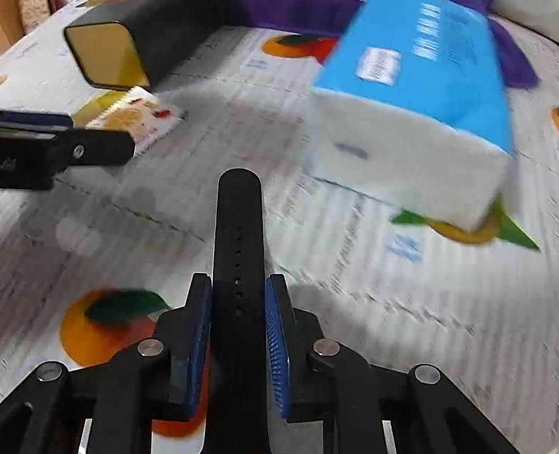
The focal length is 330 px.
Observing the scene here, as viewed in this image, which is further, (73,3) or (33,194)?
(73,3)

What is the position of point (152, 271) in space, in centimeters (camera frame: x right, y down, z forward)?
(-5.7, 2.1, 14.2)

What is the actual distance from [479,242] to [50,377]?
6.85 inches

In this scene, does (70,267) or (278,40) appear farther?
(278,40)

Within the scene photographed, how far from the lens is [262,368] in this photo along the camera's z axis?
0.112 metres

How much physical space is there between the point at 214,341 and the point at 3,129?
0.371 ft

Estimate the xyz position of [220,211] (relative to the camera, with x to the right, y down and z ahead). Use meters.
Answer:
(-0.027, -0.007, 0.149)

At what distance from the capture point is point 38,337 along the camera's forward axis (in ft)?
0.402

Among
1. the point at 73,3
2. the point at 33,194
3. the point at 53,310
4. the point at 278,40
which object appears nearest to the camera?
the point at 53,310

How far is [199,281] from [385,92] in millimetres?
99

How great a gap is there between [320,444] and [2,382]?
0.148m

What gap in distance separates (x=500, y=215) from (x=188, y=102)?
0.669 ft

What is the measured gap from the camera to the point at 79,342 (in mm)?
123

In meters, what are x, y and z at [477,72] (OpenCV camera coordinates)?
(0.093, -0.067, 0.121)

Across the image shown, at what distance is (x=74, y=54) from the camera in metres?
0.203

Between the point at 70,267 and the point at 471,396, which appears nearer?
the point at 471,396

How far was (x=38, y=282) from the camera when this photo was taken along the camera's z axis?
13.8cm

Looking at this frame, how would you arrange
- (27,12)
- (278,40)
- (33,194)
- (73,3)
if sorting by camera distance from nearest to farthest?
(33,194), (278,40), (73,3), (27,12)

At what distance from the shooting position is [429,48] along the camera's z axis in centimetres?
12.8

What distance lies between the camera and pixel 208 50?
0.243 metres

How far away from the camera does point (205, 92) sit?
0.690 ft

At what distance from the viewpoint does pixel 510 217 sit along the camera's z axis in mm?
149

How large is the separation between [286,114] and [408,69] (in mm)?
90
